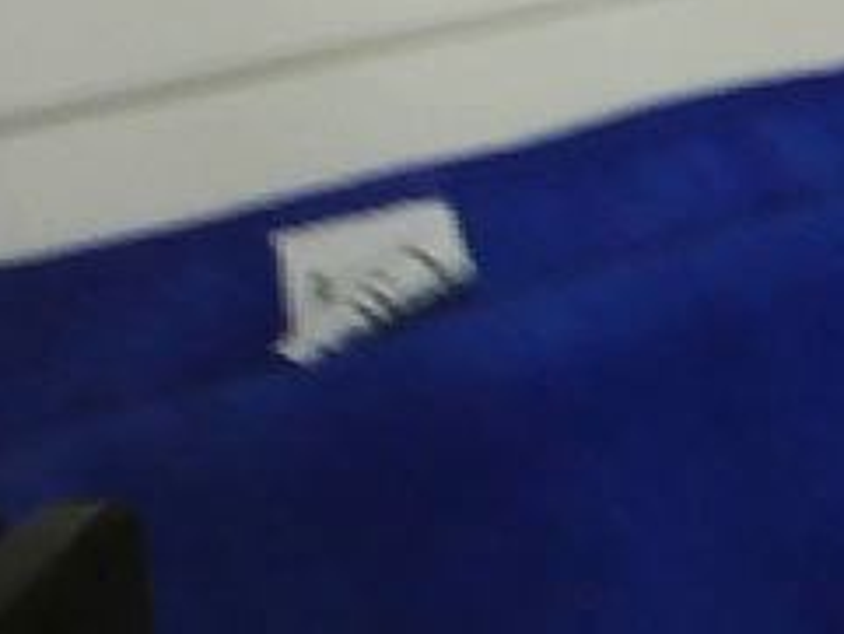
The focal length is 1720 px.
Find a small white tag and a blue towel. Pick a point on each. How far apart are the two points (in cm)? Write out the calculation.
Small white tag: pixel (358, 271), depth ≈ 24.5 cm
Blue towel: pixel (653, 632), depth ≈ 22.4 cm
Gap across the image ≈ 6.2 cm
Depth gap = 24.5 − 22.4 = 2.1 cm
Total distance = √(gap across the image² + depth gap²) = √(6.2² + 2.1²) = 6.5 cm
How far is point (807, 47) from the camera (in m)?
0.28
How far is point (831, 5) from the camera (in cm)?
29.0
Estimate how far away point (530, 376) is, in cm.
23.8
